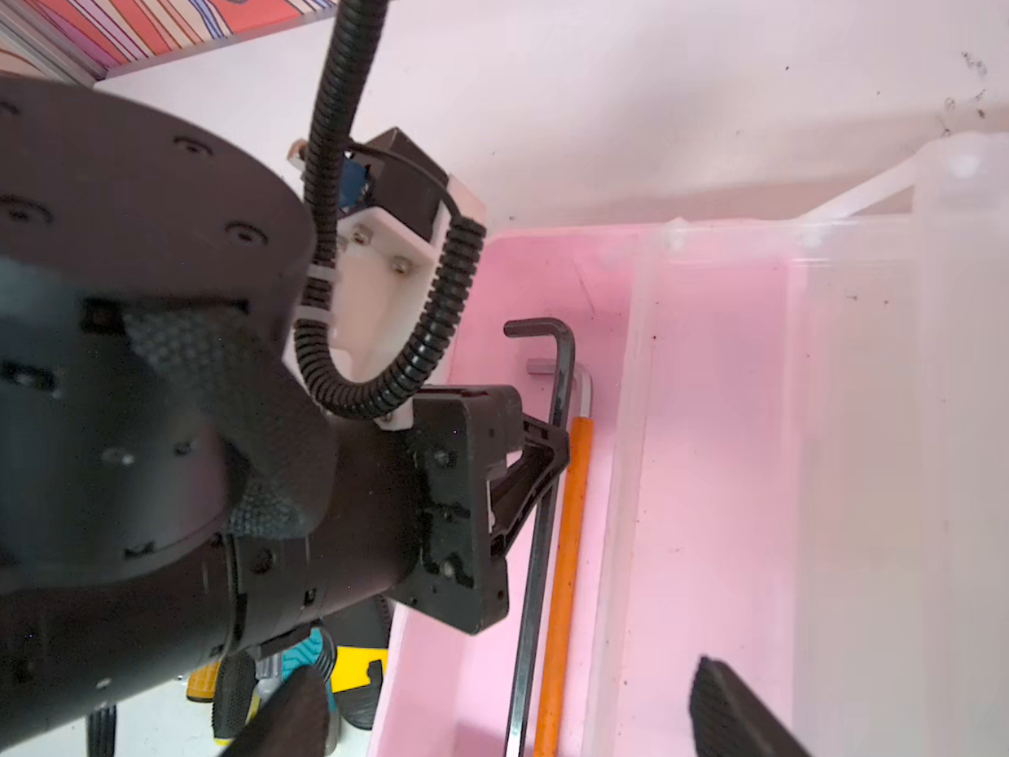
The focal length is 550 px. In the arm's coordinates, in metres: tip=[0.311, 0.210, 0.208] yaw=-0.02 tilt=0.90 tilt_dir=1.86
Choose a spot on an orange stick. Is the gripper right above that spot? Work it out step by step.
Orange stick: pixel (555, 662)
Where the gripper would land: (611, 651)
Offset right in the image ≈ -0.042 m
Offset up in the image ≈ -0.010 m
Image right, in the arm's axes = (cos(yaw), sin(yaw)) = (cos(-0.02), sin(-0.02)) = (1.000, -0.020)
Image up, in the arm's axes = (-sin(yaw), cos(yaw)) = (0.020, 1.000)
Move = offset right × image right + offset up × image up = -0.042 × (1.000, -0.020) + (-0.010) × (0.020, 1.000) = (-0.042, -0.009) m
Goal = tip + move = (0.311, 0.210) + (-0.042, -0.009) = (0.269, 0.201) m
Length of the move = √((-0.042)² + (-0.009)²) = 0.043 m
Lined up (within 0.02 m)? 0.043 ≥ 0.02, so no
